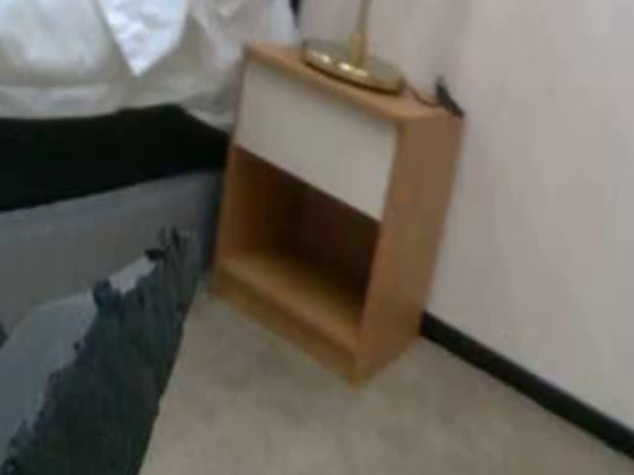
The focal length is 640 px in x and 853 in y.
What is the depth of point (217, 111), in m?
1.39
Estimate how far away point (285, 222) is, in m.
1.61
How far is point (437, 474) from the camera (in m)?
1.20
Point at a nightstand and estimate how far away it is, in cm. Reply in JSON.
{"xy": [339, 168], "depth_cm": 127.5}
